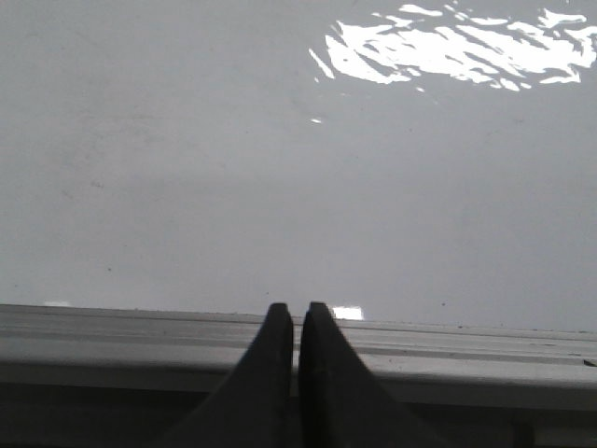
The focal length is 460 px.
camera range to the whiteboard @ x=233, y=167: 17.6 centimeters
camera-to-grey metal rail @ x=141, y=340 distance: 16.4 centimeters
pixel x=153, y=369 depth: 15.8 centimeters
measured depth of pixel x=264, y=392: 7.4 centimeters
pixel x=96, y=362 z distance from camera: 15.8 centimeters
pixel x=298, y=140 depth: 17.7 centimeters
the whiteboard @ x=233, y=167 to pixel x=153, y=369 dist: 7.7 centimeters
